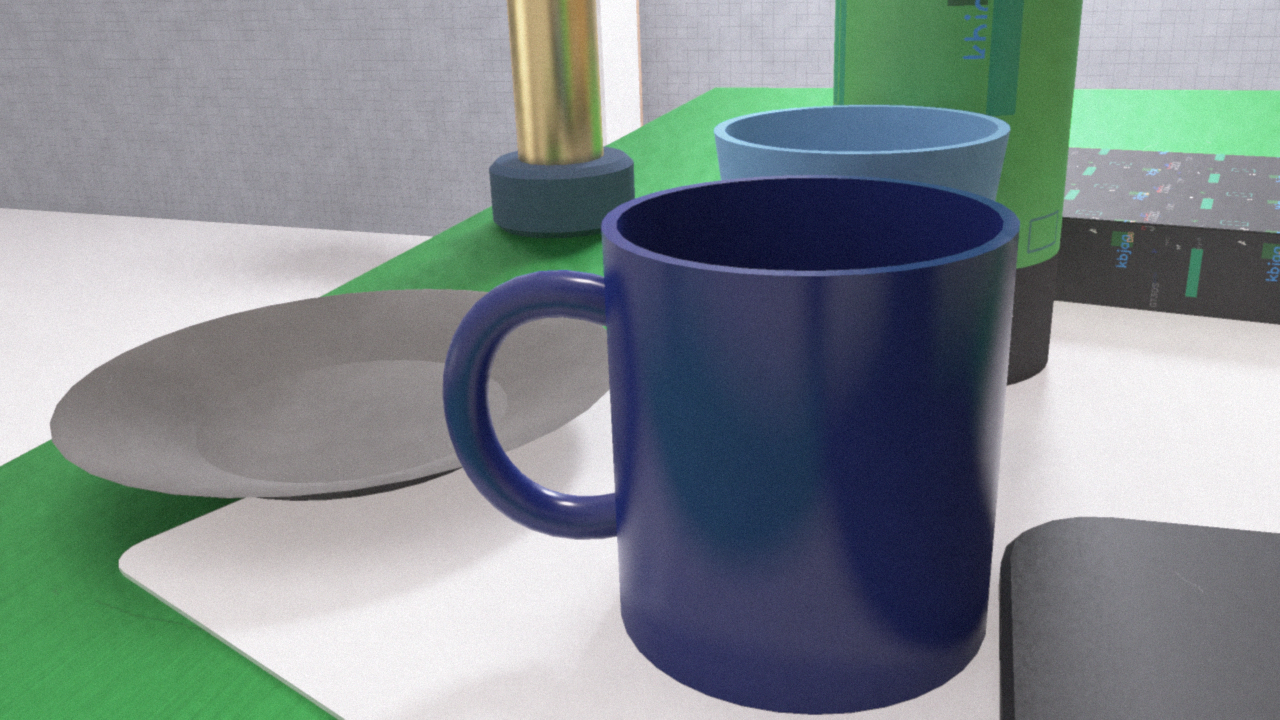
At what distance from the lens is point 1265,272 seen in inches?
16.32

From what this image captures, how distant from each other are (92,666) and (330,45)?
3390mm

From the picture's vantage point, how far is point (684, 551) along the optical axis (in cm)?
22.1

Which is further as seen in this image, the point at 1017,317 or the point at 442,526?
the point at 1017,317

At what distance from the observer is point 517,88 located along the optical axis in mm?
577

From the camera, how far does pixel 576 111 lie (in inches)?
22.57

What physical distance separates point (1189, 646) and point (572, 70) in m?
0.422

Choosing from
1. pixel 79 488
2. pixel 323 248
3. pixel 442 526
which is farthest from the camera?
pixel 323 248

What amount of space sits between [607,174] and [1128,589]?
1.253 ft

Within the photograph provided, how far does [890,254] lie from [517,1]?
0.352 m

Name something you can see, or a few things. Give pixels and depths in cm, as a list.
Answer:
- plate [317, 398]: 37.5 cm

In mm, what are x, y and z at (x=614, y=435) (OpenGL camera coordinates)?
(-5, -16, -237)

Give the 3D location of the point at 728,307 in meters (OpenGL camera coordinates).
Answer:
(0.015, 0.009, -0.197)

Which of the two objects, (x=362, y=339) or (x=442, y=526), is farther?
(x=362, y=339)

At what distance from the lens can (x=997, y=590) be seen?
0.261 m

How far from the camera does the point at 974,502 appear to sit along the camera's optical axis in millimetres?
220

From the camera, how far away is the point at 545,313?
0.773ft

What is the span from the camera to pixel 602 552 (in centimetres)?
28.4
